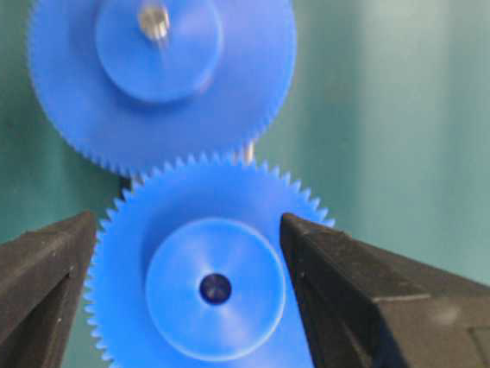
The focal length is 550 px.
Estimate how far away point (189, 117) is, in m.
0.206
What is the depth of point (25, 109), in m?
0.267
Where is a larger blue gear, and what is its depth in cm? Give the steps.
Location: (138, 104)
Edges: (34, 87), (288, 87)
Apparent size = 288 - 34 = 254 px
Real size ≈ 9.8 cm
Distance from the camera = focal length × real size / apparent size = 550 × 9.8 / 254 = 21.2 cm
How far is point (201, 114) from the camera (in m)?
0.205
